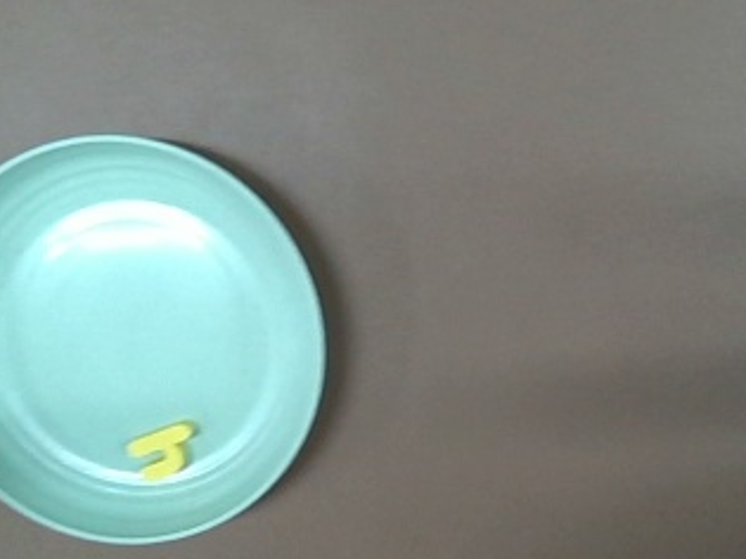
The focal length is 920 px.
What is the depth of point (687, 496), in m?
0.467
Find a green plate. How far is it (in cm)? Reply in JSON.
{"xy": [119, 337], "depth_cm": 46.1}
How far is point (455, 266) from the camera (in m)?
0.452
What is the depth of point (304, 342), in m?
0.446
